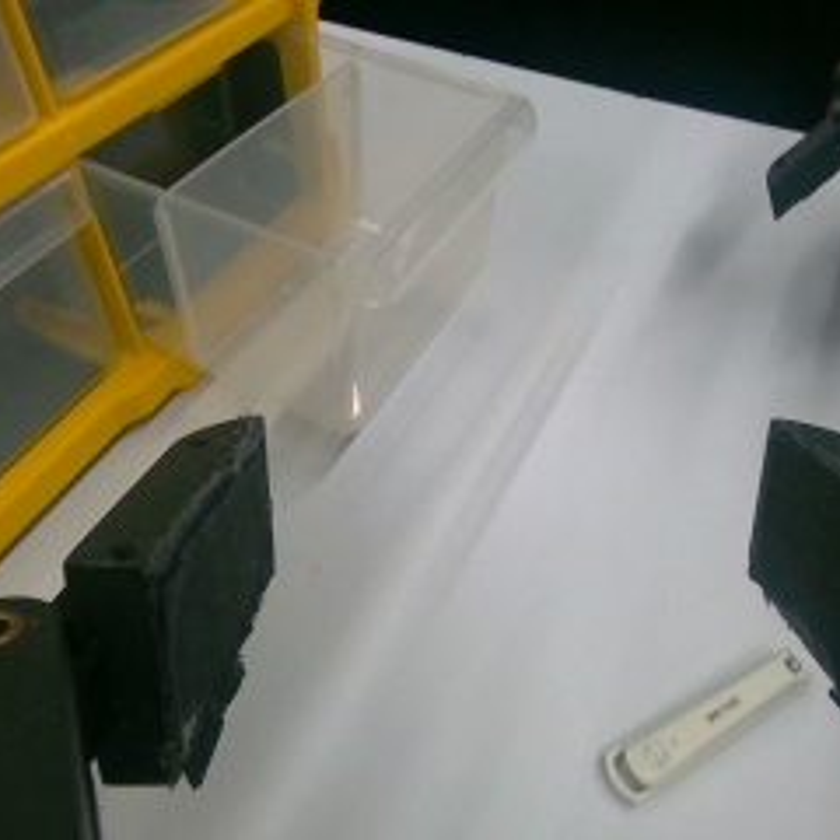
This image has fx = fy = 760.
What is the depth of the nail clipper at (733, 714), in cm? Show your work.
Real size ≈ 6.8 cm
Edge pixels: (610, 783), (803, 675)
Size in the image = √((803 − 610)² + (783 − 675)²) = 221 px
Distance = focal length × real size / size in the image = 760 × 6.8 / 221 = 23.4 cm
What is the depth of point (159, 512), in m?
0.076
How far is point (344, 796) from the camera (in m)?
0.215
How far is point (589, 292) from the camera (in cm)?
36.5
